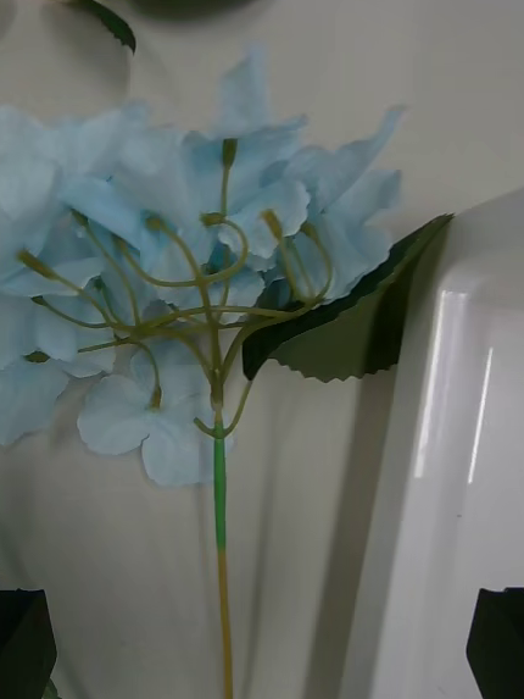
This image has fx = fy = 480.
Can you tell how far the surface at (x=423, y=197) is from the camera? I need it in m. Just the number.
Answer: 0.216
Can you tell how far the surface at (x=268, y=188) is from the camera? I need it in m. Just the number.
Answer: 0.155
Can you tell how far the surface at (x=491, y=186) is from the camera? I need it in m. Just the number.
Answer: 0.217
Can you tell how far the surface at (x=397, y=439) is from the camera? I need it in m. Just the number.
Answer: 0.194
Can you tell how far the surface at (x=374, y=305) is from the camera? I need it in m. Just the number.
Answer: 0.208
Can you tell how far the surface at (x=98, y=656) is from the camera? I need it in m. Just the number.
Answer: 0.195
